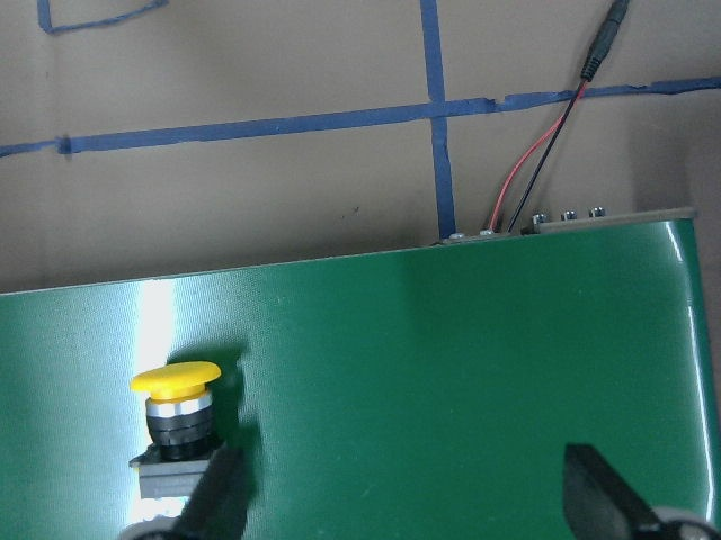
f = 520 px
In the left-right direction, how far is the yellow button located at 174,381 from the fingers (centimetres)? left by 9.9 cm
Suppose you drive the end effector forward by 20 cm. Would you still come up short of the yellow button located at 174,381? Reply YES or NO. NO
